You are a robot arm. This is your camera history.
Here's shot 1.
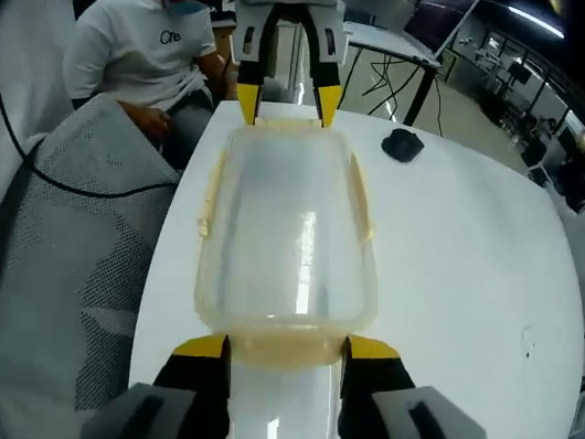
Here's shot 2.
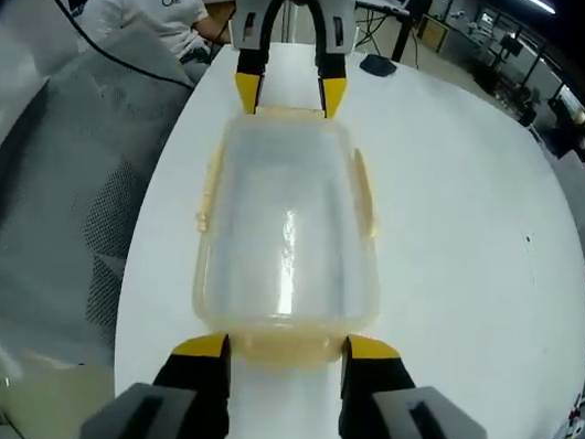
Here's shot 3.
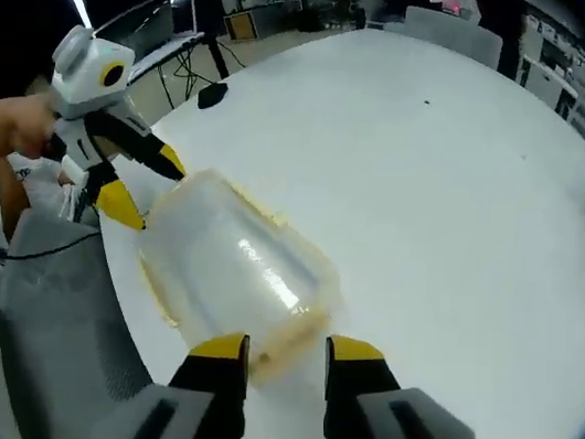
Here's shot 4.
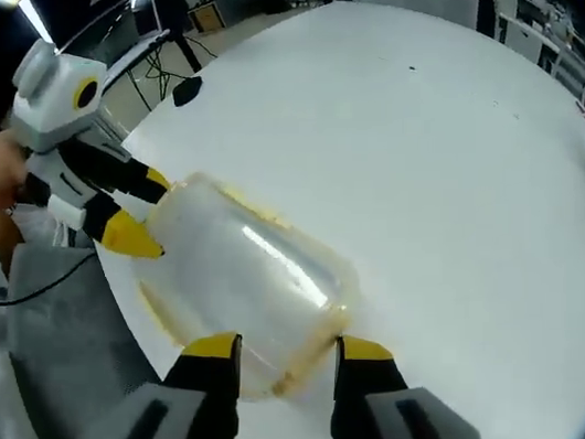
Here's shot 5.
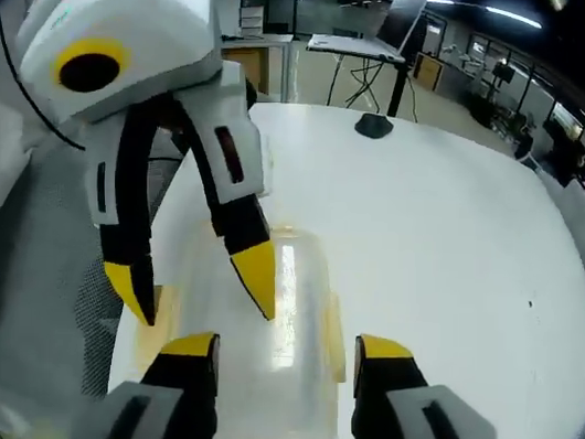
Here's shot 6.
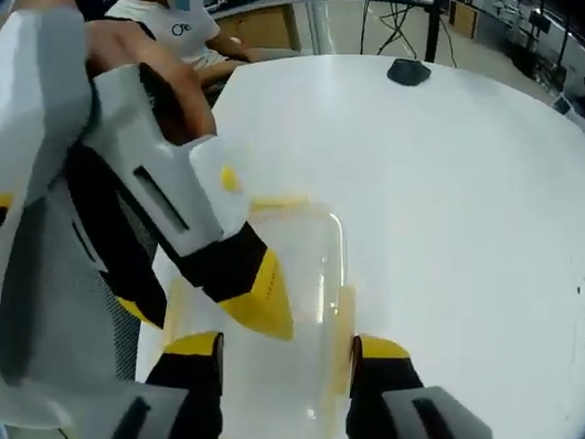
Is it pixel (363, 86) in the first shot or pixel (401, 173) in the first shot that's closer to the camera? pixel (401, 173) in the first shot
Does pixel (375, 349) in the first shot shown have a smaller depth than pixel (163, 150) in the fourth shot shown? Yes.
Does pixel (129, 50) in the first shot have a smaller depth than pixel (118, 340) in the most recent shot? No.
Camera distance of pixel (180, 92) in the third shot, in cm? 231.9
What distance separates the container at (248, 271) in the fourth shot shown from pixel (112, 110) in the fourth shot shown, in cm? 392.2
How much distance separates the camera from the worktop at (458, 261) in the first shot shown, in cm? 27.5
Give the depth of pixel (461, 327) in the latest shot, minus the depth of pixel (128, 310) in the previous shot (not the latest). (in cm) -3.5
